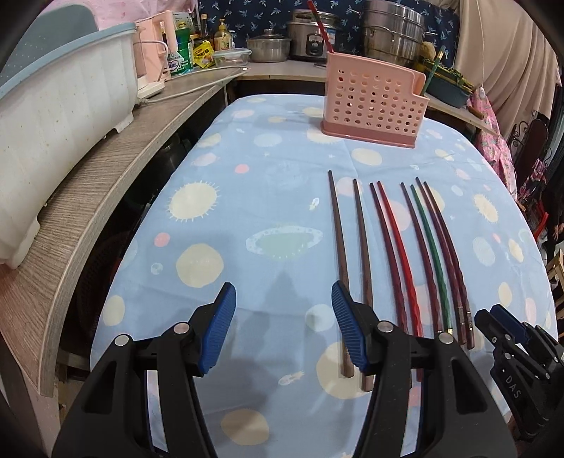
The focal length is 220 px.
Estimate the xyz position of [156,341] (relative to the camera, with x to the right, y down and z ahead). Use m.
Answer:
(-0.051, 0.046, 0.068)

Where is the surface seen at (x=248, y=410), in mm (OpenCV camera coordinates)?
(-25, 133, 116)

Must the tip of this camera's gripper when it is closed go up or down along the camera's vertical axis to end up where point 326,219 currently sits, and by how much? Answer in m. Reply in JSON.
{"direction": "up", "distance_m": 0.044}

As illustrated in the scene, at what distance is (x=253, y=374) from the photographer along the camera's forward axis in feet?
0.444

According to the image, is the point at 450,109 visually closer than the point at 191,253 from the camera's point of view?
No

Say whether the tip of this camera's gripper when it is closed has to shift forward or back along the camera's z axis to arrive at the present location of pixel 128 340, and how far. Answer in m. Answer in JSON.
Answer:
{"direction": "back", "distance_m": 0.070}

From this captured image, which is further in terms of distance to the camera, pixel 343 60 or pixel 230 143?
pixel 230 143

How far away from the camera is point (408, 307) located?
6.47 inches

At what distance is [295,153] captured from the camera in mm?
304

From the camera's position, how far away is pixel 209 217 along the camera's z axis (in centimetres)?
22.9

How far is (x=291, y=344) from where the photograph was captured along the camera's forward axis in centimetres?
15.1

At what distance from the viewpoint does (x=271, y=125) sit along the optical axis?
362 millimetres

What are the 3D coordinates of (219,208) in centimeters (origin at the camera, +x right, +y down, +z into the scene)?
(-7.1, -2.3, 23.7)

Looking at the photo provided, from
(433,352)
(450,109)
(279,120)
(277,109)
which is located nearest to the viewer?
(433,352)

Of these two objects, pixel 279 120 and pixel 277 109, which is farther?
pixel 277 109

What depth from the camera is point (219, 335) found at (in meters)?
0.085

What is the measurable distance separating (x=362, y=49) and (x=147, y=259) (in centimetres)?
102.9

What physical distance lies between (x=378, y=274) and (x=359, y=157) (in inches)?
7.51

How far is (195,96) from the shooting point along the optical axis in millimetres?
334

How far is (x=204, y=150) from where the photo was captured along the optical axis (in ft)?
1.028

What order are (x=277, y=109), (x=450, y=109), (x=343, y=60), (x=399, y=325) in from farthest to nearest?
(x=450, y=109) → (x=277, y=109) → (x=343, y=60) → (x=399, y=325)

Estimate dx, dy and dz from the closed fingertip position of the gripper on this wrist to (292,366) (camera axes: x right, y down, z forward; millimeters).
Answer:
(8, 69, 9)

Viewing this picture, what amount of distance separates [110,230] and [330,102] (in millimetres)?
578

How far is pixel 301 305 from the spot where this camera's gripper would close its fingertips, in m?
0.052

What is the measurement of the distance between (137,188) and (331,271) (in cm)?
51.9

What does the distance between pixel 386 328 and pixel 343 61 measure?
1.094 feet

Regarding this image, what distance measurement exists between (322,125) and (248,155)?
0.157 m
